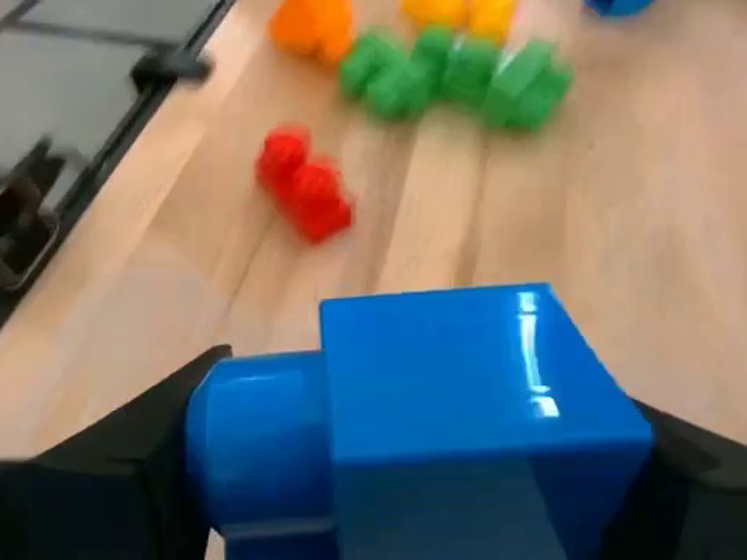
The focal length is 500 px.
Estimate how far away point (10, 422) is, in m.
0.231
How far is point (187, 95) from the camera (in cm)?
36.7
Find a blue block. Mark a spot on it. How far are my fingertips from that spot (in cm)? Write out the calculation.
Where the fingertips would meet: at (377, 368), depth ≈ 10.9 cm
Blue block: at (480, 402), depth ≈ 6.4 cm
Forward = object depth − fingertip depth = 6.4 − 10.9 = -4.5 cm
Right of the fingertips ≈ 0.9 cm
Down from the fingertips ≈ -0.3 cm
Total distance = √(forward² + right² + down²) = √((-4.5)² + 0.9² + (-0.3)²) = 4.6 cm
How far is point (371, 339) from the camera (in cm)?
7.3
